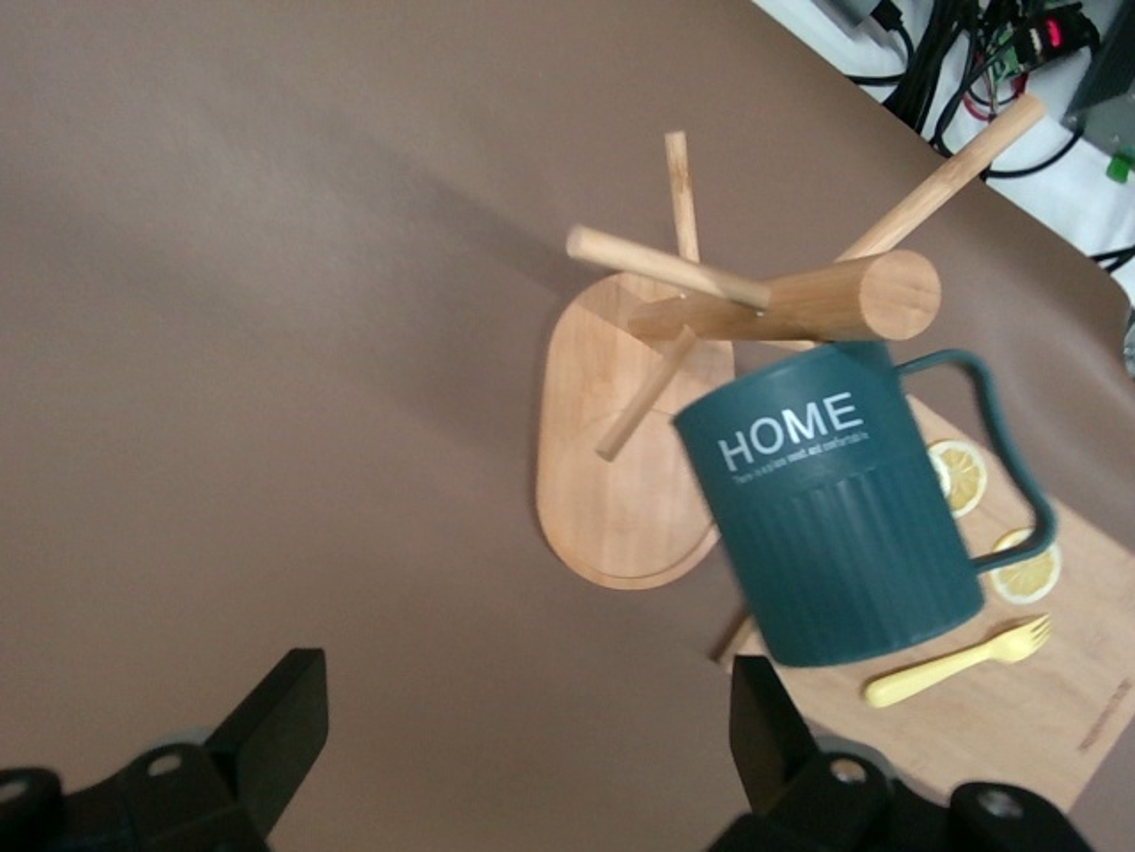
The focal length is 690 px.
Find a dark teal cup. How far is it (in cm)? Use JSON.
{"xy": [845, 549], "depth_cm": 21.6}
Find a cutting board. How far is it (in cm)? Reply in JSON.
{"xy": [1034, 723], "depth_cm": 54.5}
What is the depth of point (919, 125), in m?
0.489
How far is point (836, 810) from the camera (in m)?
0.096
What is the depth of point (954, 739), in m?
0.536
